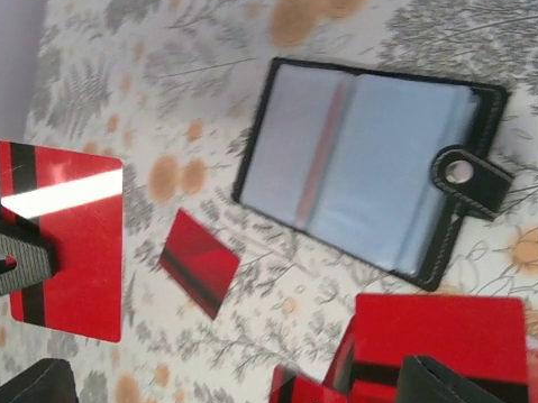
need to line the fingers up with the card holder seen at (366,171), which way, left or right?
Right
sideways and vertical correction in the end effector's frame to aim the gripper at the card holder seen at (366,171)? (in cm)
Right by 6.7 centimetres and down by 2.1 centimetres
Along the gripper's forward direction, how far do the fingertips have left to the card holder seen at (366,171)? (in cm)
17.6 centimetres
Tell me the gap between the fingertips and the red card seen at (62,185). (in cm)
12.8 centimetres
